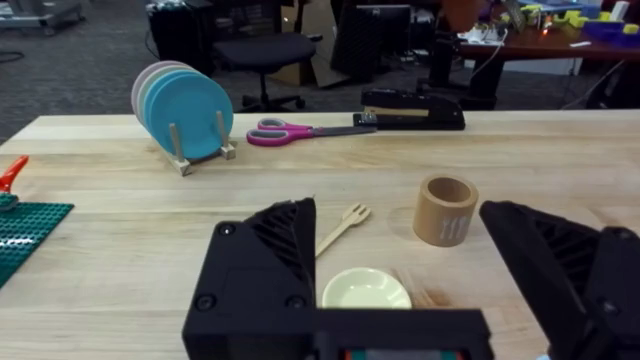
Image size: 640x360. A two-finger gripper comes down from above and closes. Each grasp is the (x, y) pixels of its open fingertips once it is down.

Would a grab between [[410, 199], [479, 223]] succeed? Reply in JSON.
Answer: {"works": true}

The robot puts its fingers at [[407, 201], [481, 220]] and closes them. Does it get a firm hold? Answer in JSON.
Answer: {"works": true}

